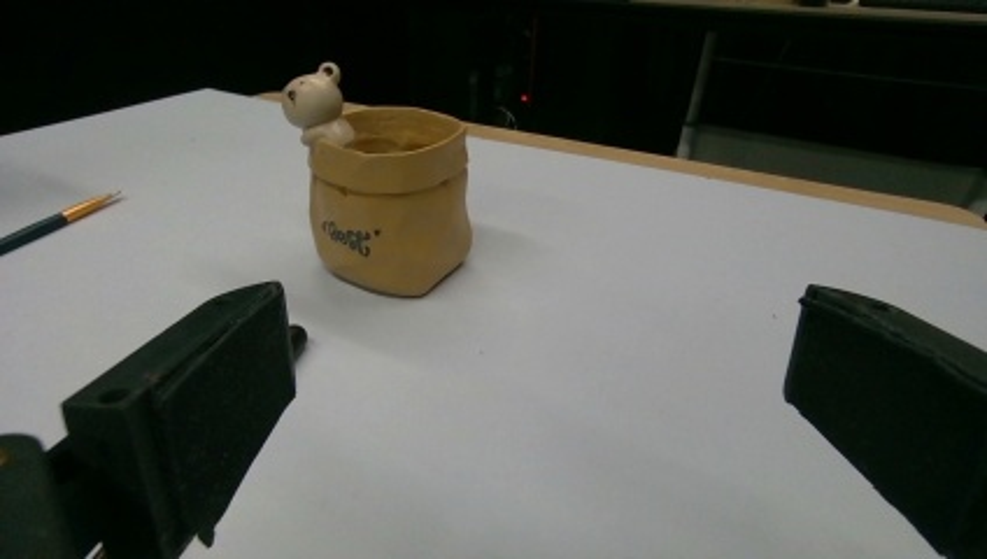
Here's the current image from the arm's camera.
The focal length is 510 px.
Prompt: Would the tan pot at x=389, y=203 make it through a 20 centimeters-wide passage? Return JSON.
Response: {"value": true}

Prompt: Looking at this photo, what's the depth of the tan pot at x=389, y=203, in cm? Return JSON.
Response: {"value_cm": 22.8}

